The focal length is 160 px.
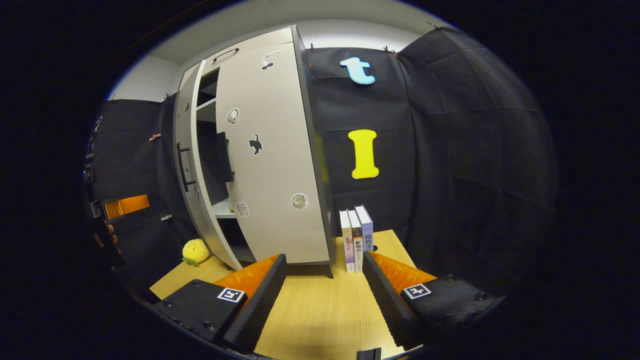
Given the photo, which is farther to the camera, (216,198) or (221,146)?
(216,198)

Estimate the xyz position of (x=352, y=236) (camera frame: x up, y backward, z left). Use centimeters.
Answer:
(-19.9, -49.9, -10.8)

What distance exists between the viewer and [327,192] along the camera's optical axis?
47.9 cm

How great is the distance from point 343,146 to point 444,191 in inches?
25.78

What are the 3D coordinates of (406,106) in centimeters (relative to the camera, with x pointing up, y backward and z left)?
(58.2, -82.6, -57.1)

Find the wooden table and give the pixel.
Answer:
(320, 310)

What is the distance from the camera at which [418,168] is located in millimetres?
905

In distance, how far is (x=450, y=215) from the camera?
0.649m

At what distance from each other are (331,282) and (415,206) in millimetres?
840

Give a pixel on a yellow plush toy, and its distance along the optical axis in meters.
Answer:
[195, 251], 0.580 meters

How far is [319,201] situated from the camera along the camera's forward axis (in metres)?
0.416

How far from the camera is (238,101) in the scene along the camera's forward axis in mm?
344

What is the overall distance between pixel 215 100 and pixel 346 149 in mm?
704

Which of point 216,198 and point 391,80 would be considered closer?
point 216,198

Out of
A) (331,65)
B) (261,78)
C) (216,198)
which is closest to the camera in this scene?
(261,78)

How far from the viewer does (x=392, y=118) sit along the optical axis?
0.846m

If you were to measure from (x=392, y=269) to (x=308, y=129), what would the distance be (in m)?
0.363

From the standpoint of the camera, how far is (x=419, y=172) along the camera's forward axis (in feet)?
2.971

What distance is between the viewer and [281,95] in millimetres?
343
